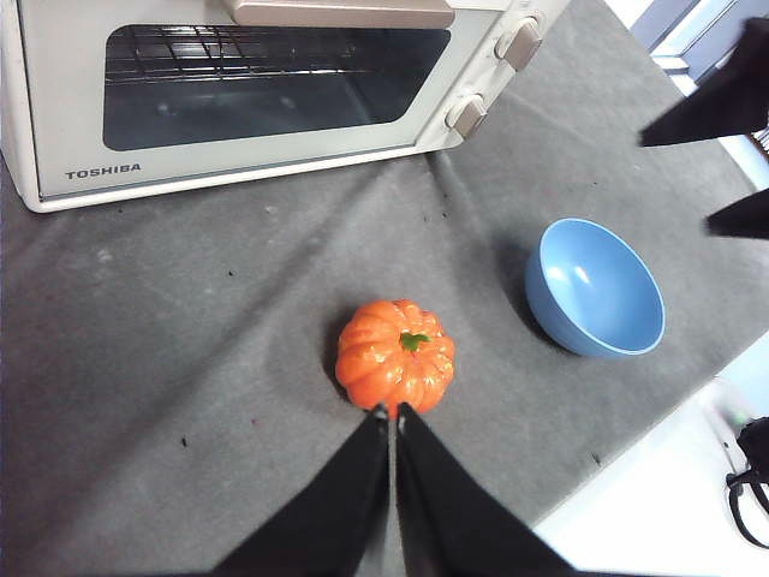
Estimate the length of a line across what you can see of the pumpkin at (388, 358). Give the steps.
Actual size ≈ 8.4 cm
Opposite edges: (337, 358), (454, 358)
Size in the image = 454 - 337 = 117 px
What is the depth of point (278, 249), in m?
0.41
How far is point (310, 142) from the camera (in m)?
0.41
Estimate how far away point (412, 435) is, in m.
0.10
